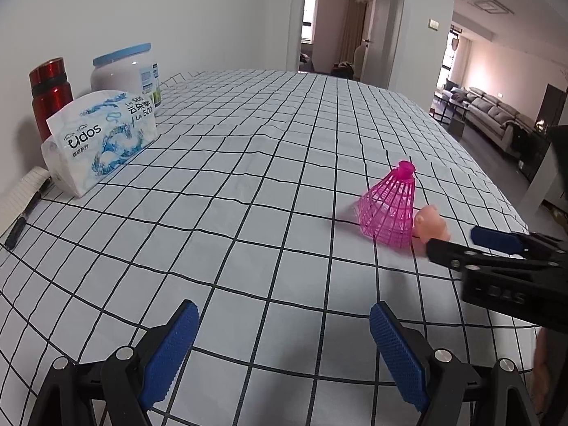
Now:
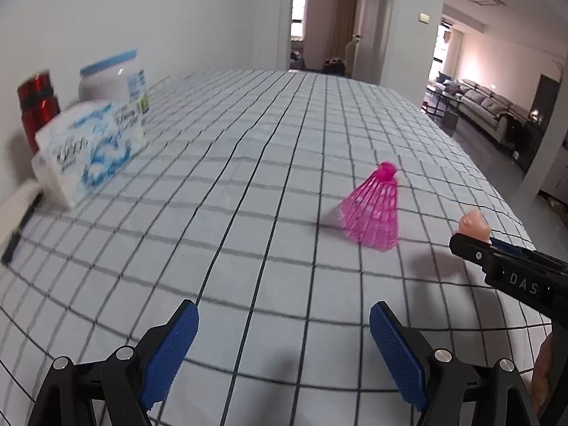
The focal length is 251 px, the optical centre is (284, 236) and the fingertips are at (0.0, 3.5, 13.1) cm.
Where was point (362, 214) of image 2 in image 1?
[378, 211]
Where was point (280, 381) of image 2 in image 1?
[296, 373]
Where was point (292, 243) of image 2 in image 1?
[308, 237]
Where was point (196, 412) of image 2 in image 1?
[210, 404]
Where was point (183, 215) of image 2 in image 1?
[197, 206]
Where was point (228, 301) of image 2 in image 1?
[244, 292]
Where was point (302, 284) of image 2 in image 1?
[319, 276]
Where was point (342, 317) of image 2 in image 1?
[359, 310]
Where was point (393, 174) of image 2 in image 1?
[411, 173]
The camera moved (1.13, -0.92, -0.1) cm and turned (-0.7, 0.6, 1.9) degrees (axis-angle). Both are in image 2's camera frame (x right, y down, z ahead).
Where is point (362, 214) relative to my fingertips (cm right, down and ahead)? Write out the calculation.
In image 1: (378, 211)
Lens distortion: too large to triangulate
Depth ≈ 21.1 cm
Right of the camera ≈ 6.8 cm
Down from the camera ≈ -2.0 cm
Offset = (right, down, depth) - fingertips = (6.8, -2.0, 21.1) - (0.0, 3.5, 13.1) = (6.8, -5.5, 8.0) cm
Between the fingers? no
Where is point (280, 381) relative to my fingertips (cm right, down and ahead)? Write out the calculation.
In image 1: (296, 373)
Lens distortion: too large to triangulate
Depth ≈ 13.5 cm
Right of the camera ≈ -0.3 cm
Down from the camera ≈ 8.9 cm
Offset = (right, down, depth) - fingertips = (-0.3, 8.9, 13.5) - (0.0, 3.5, 13.1) = (-0.3, 5.4, 0.4) cm
Between the fingers? no
